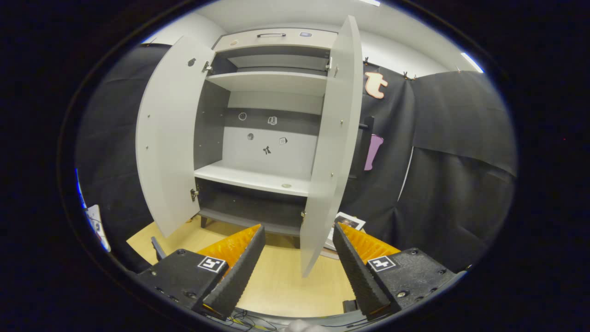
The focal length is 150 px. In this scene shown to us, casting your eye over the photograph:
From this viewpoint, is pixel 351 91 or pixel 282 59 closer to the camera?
pixel 351 91

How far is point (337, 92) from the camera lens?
27.3 centimetres

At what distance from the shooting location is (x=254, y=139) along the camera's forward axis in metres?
0.72

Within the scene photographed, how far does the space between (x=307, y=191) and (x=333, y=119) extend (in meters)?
0.32

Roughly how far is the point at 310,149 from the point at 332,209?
51.8 cm

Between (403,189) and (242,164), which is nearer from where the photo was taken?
(242,164)

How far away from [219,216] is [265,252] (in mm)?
271

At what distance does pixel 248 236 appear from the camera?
120mm

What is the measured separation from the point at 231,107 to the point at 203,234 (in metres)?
0.75

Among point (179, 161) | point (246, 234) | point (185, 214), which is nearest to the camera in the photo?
point (246, 234)

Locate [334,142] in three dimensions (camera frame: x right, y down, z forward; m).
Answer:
(0.073, -0.057, 0.266)

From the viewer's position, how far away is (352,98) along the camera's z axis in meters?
0.18

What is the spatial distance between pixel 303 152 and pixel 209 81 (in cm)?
58.4

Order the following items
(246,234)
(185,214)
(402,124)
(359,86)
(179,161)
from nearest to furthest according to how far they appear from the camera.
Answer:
(246,234)
(359,86)
(179,161)
(185,214)
(402,124)

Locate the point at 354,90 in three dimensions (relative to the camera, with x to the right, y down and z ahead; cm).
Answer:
(8.7, -13.3, 17.8)

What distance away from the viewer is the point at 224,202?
0.69m

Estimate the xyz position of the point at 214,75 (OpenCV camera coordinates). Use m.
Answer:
(-0.319, -0.417, 0.396)

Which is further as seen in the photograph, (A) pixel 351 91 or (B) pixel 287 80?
(B) pixel 287 80

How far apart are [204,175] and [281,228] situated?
0.40 metres

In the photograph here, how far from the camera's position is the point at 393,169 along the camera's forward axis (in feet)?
3.16

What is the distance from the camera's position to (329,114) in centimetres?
33.6

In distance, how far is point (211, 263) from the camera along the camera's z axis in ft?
0.20

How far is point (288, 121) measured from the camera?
2.241 ft
